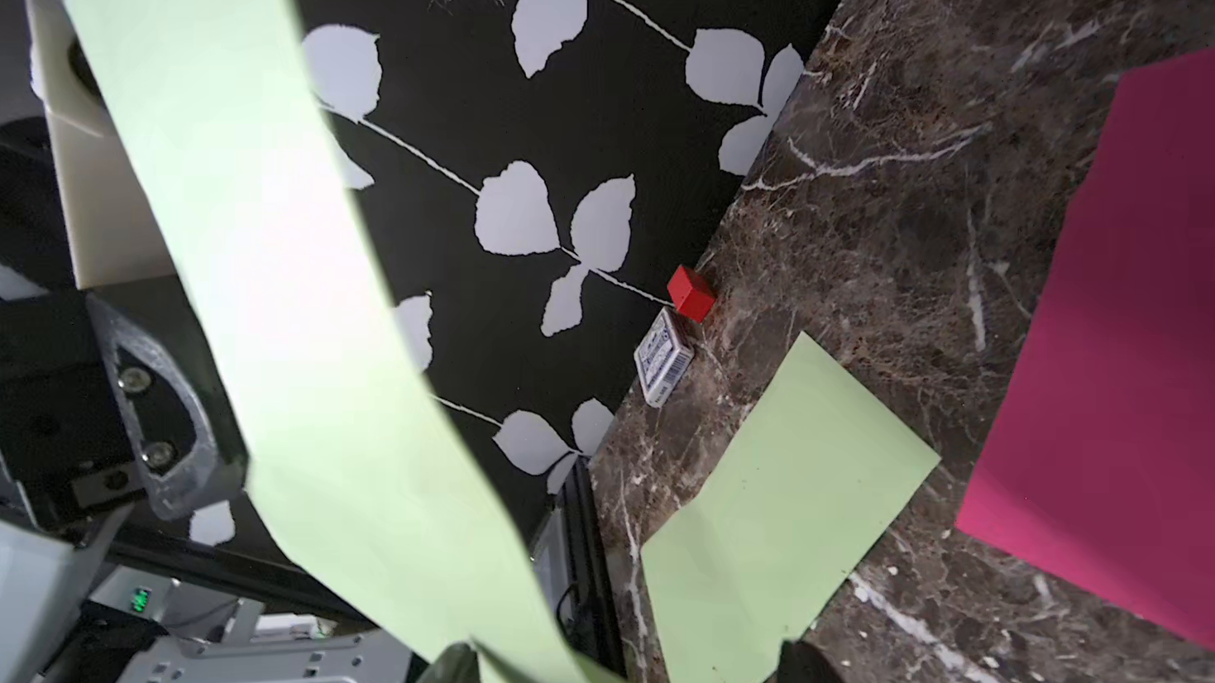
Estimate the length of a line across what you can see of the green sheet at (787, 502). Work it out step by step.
Real size ≈ 22.3 cm
Edges: (664, 657), (872, 395)
Size in pixels = √((872 − 664)² + (657 − 395)²) = 335 px
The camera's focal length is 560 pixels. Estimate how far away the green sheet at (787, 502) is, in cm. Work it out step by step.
Distance from the camera = focal length × real size / size in pixels = 560 × 22.3 / 335 = 37.3 cm
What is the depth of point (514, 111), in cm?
57.9
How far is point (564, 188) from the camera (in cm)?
61.2
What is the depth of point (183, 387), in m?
0.147
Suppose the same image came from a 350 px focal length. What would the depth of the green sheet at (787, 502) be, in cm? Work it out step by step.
Distance from the camera = focal length × real size / size in pixels = 350 × 22.3 / 335 = 23.3 cm
